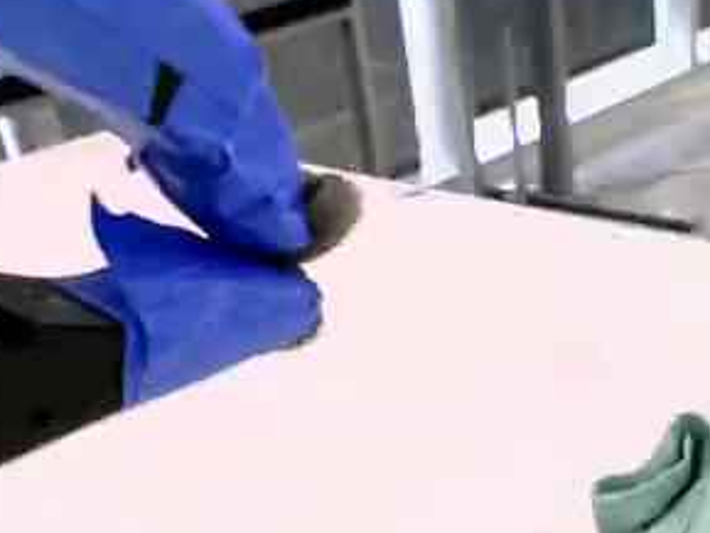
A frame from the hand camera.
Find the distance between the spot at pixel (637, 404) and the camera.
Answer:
The depth is 358 mm.
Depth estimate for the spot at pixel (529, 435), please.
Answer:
About 358 mm from the camera.
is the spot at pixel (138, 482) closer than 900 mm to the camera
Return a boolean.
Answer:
true
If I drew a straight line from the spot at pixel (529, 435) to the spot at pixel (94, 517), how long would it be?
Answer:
About 161 mm, straight-line.
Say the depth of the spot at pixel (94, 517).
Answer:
I'd estimate 387 mm.
